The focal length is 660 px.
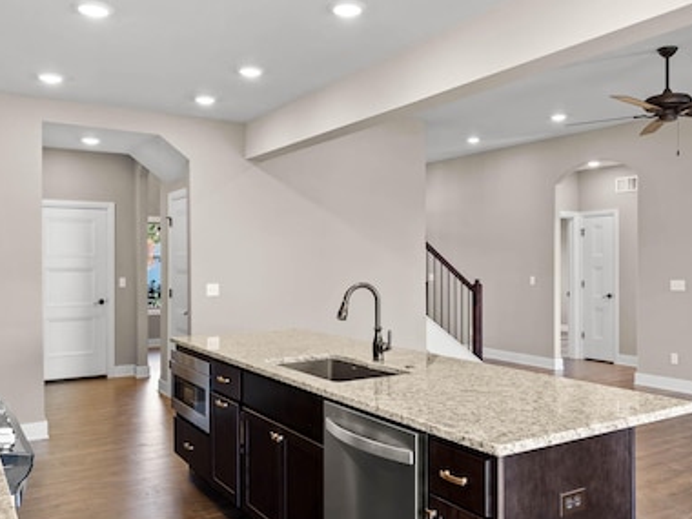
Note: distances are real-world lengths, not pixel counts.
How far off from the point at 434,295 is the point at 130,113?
16.0ft

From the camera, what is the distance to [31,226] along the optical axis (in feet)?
17.3

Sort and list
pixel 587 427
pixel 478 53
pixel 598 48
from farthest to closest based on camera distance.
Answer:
pixel 478 53, pixel 598 48, pixel 587 427

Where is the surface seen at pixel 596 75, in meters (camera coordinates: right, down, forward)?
(2.01, -1.48, 5.23)

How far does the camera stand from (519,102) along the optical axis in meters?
6.19

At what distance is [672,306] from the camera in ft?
22.2

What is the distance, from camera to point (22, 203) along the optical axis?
17.2ft

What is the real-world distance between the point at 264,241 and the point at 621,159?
13.4 ft

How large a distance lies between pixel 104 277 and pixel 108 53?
416 centimetres

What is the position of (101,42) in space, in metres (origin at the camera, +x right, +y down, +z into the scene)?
(-1.44, -1.28, 3.96)

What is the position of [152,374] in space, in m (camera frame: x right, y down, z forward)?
(-2.36, 1.40, 8.17)

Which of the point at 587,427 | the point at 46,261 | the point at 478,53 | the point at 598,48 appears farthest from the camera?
the point at 46,261

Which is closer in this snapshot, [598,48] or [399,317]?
[598,48]

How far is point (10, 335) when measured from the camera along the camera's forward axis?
5198mm

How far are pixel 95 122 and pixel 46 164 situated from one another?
7.65 ft

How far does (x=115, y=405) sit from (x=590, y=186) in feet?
21.9

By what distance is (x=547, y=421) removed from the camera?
2.01 meters

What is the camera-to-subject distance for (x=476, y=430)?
1908 mm

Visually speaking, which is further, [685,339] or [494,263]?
[494,263]

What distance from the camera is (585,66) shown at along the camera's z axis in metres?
4.94

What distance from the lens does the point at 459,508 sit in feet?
6.23

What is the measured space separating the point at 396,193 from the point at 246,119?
1810 millimetres

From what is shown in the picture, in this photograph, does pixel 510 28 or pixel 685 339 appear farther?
pixel 685 339
